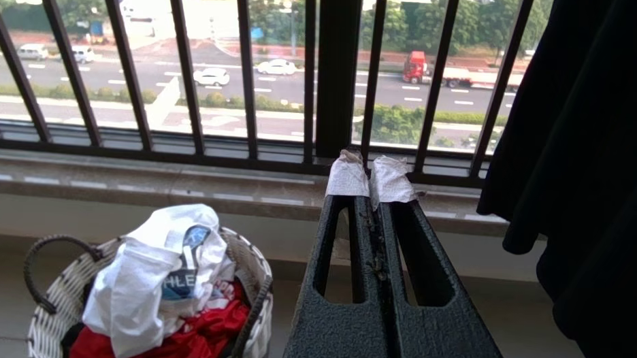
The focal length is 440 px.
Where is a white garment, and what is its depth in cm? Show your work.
Position in the image: (141, 301)
Endpoints: (96, 332), (218, 225)
Apparent size = √((218 - 96)² + (332 - 225)²) = 162 px
Actual size ≈ 23.6 cm
Distance from the camera = focal length × actual size / apparent size = 440 × 23.6 / 162 = 64.1 cm
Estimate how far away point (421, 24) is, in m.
0.84
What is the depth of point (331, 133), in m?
1.02
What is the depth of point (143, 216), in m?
1.07
